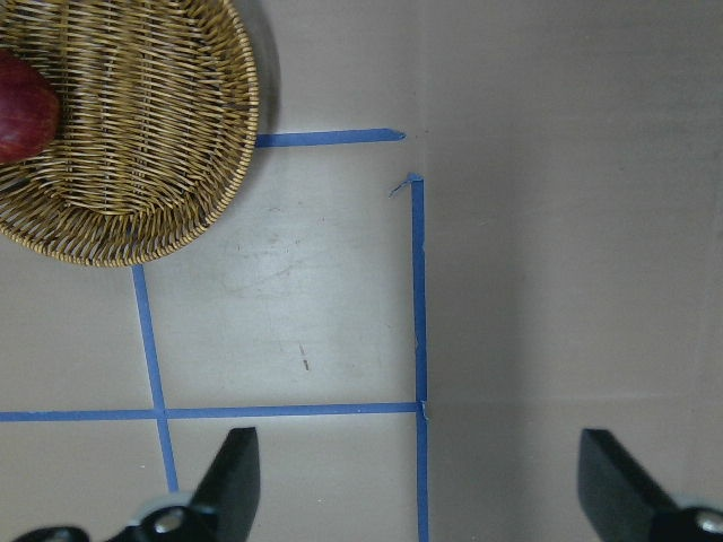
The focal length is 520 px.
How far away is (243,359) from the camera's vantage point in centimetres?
45.8

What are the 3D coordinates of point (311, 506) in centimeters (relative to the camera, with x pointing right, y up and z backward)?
(-5.2, -22.4, -49.4)

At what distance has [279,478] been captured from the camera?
487mm

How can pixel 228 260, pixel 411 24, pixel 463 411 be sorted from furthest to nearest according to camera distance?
pixel 463 411, pixel 228 260, pixel 411 24

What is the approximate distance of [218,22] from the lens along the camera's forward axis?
0.371 m

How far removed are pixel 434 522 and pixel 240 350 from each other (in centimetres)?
24.6

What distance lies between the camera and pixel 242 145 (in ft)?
1.256

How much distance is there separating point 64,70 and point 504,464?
1.610 ft

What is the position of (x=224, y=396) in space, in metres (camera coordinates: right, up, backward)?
(-0.127, -0.113, -0.467)

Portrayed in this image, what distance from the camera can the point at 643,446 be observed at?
47.1cm

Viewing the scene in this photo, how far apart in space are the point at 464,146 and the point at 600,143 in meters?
0.106

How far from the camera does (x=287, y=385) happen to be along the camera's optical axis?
0.463 meters

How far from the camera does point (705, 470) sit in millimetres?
476

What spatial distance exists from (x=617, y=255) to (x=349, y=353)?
0.238 meters

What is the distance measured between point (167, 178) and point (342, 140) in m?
0.142

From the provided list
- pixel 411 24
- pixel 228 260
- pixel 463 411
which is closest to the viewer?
pixel 411 24

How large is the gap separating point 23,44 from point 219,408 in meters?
0.329

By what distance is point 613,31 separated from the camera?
388mm

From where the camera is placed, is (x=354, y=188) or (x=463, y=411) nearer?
(x=354, y=188)

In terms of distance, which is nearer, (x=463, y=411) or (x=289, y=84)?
(x=289, y=84)

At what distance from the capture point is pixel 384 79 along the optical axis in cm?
39.9

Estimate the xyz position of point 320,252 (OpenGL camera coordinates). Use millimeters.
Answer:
(-38, 15, -433)

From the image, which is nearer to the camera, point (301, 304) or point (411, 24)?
point (411, 24)
